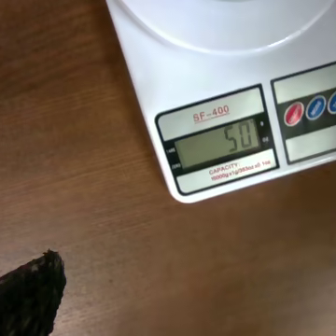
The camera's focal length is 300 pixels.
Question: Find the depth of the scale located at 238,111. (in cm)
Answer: 18.3 centimeters

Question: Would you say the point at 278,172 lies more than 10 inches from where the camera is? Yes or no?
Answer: No

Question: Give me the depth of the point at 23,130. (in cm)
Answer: 21.8 centimeters

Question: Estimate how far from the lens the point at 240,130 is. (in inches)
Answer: 7.3 inches

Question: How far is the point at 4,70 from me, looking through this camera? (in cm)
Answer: 21.3 centimeters

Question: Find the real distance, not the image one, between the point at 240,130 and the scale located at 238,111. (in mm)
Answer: 12 millimeters

